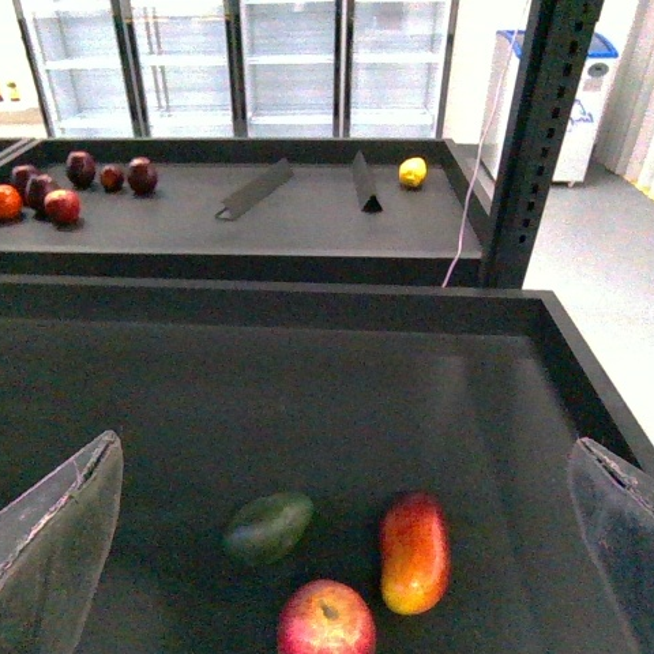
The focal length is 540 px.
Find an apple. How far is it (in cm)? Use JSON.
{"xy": [326, 620], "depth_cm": 41.3}
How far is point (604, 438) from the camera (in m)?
0.610
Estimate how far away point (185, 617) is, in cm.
46.5
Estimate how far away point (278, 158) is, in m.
1.481
